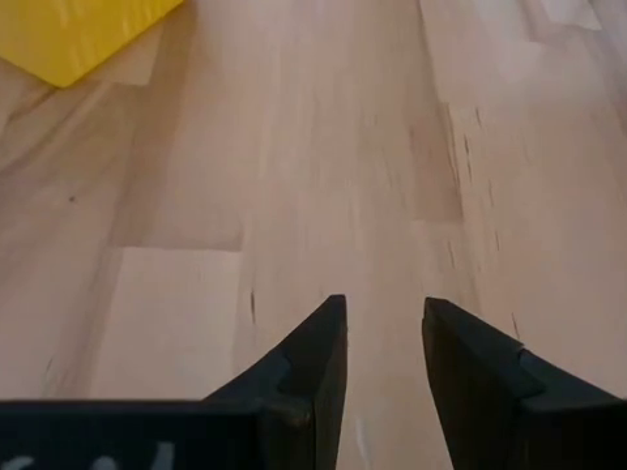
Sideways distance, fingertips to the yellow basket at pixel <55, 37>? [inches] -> 4.6in to the left
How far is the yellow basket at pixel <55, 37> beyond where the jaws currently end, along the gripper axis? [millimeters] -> 73mm
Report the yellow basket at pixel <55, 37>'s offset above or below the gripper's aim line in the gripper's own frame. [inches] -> 2.8in up
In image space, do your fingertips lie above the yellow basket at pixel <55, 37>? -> no
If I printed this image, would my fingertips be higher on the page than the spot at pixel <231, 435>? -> yes
